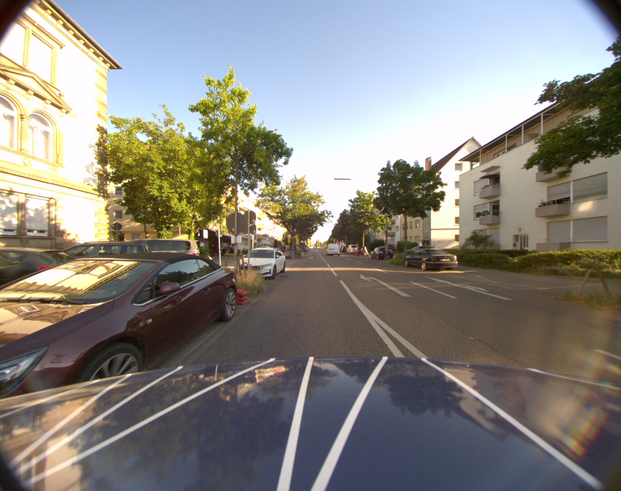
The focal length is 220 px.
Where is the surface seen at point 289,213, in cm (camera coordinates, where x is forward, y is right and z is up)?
(2910, -297, 461)

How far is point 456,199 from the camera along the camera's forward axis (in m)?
33.4

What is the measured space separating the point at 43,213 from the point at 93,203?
2.37 meters

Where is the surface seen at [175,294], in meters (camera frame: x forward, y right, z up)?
(3.35, -2.10, -0.72)

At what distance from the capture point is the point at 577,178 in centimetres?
1541

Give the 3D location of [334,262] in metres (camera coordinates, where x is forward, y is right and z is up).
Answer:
(20.57, 2.10, -1.37)

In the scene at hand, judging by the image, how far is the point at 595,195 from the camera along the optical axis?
47.7ft

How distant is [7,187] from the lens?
30.0 feet

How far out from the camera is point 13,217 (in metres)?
9.51

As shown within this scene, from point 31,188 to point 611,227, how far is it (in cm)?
3172

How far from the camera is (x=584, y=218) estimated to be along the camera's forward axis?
14987 mm

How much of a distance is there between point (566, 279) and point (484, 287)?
5.58m

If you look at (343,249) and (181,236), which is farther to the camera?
(343,249)

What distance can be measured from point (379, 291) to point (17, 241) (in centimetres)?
1548

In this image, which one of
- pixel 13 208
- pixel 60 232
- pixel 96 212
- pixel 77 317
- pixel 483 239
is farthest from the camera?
pixel 483 239

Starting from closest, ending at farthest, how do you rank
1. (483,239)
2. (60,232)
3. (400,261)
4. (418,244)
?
1. (60,232)
2. (400,261)
3. (483,239)
4. (418,244)

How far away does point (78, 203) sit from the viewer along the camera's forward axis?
39.2 ft

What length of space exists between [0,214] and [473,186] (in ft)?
119

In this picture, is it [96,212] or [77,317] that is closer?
[77,317]

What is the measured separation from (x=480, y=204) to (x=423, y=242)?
482 inches

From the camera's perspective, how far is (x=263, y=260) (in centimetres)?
1034

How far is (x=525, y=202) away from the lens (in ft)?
63.0

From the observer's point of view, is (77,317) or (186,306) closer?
(77,317)
